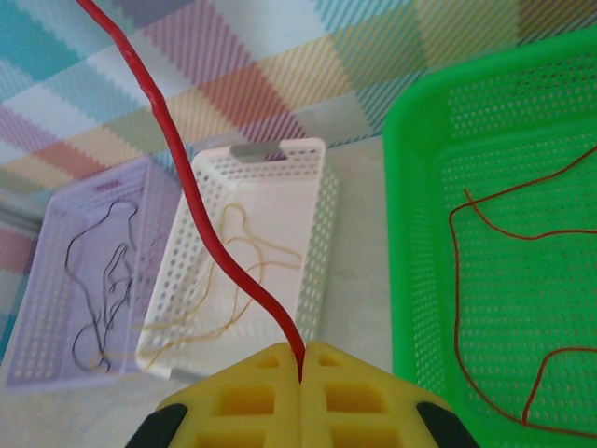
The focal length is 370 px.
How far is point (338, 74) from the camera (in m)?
0.427
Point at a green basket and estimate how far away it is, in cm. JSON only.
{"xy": [488, 125], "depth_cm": 41.0}
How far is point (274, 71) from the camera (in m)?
0.426
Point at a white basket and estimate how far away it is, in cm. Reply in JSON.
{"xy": [284, 182], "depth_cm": 53.6}
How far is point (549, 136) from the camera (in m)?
0.394
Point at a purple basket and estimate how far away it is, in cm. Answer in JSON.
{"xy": [86, 305], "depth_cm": 64.1}
